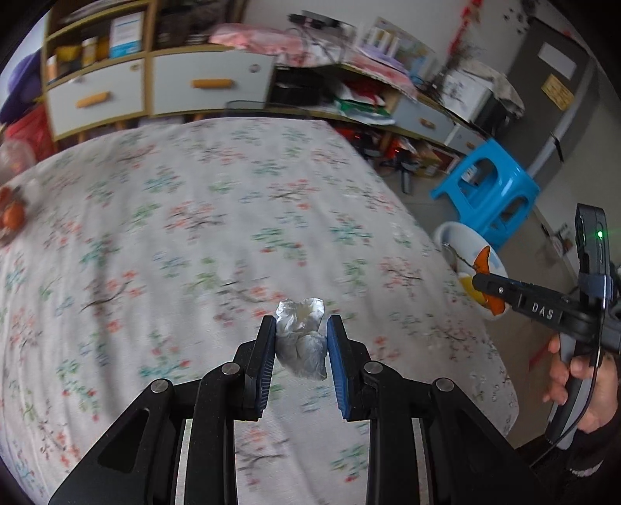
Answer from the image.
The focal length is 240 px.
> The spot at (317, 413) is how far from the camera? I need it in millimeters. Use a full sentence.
From where the picture was taken, the spot at (317, 413) is about 157 millimeters away.
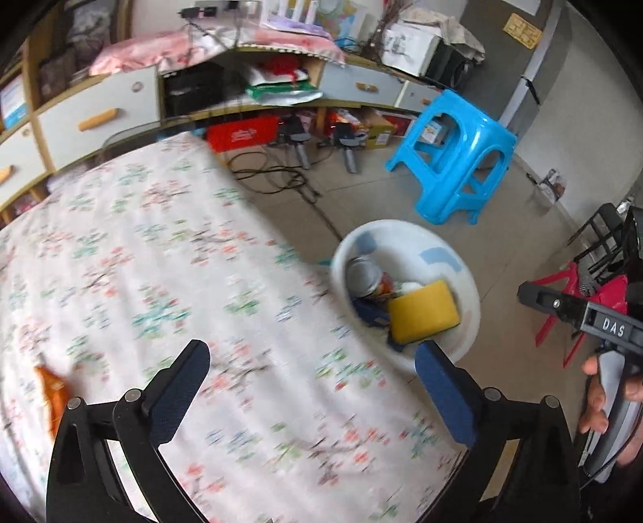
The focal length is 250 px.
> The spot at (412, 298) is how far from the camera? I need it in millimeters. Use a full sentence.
From where the picture was taken, the spot at (412, 298) is about 310 millimeters away.
